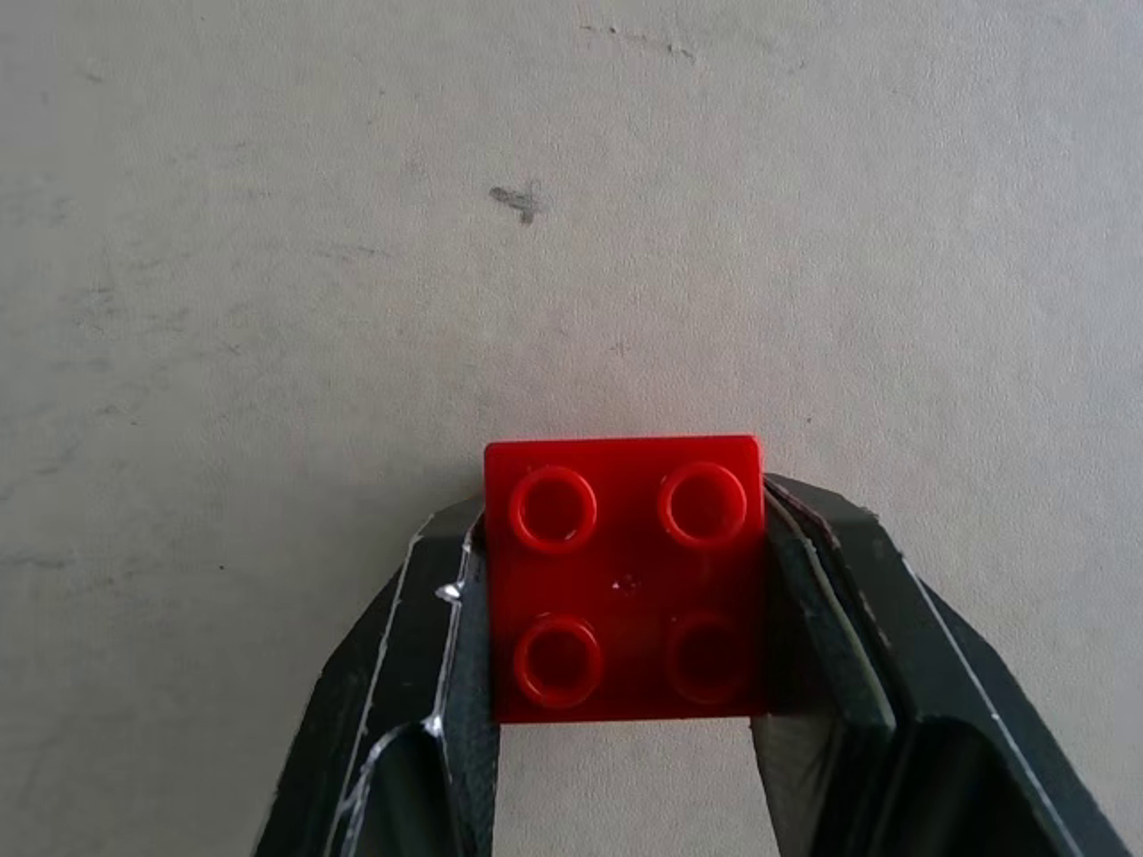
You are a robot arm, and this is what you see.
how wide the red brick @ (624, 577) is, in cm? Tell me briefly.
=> The red brick @ (624, 577) measures 3.0 centimetres across.
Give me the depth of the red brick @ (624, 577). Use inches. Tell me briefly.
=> The red brick @ (624, 577) is at a depth of 3.1 inches.
